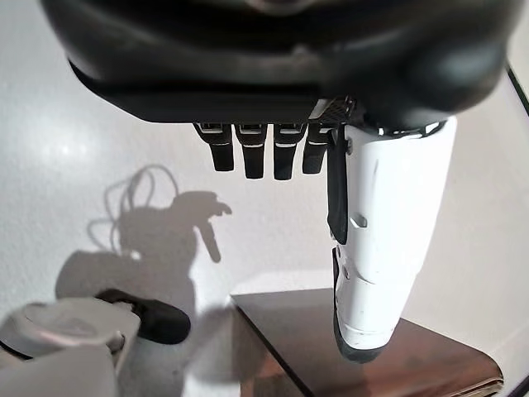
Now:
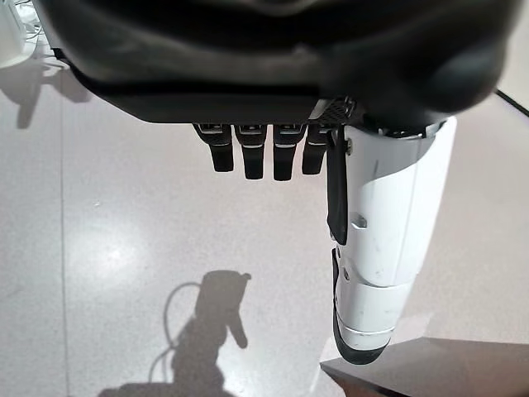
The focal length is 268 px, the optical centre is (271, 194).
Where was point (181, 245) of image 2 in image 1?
[106, 156]
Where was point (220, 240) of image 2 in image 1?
[154, 159]
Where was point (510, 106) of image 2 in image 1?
[506, 81]
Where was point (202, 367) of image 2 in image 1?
[110, 284]
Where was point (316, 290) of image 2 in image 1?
[247, 230]
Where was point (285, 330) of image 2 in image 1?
[205, 262]
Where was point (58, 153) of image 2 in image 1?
out of view
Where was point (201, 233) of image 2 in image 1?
[132, 147]
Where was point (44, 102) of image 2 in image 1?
out of view
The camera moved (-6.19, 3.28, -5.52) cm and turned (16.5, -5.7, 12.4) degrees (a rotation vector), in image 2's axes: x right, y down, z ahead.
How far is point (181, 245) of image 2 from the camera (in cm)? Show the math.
Same point in image 1: (106, 156)
Lens distortion: small
With the camera's turn undone = (106, 156) rotated by (-16.5, 5.7, -12.4) degrees = (142, 266)
Parallax in x = 142 − 181 = -39 px
Pixels from centre = 142 − 271 = -129 px
Depth = (focal length × move right − pixels from centre × move ahead) ÷ parallax = (268 × (-6.19) − (-129) × (-5.52)) ÷ (-39) = (-1658.92 − 712.08) ÷ (-39) = -2371 ÷ (-39) = 60.8 cm
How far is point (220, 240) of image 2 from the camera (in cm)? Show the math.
Same point in image 1: (154, 159)
Lens distortion: small
With the camera's turn undone = (154, 159) rotated by (-16.5, 5.7, -12.4) degrees = (186, 259)
Parallax in x = 186 − 220 = -34 px
Pixels from centre = 186 − 271 = -85 px
Depth = (focal length × move right − pixels from centre × move ahead) ÷ parallax = (268 × (-6.19) − (-85) × (-5.52)) ÷ (-34) = (-1658.92 − 469.2) ÷ (-34) = -2128.12 ÷ (-34) = 62.6 cm
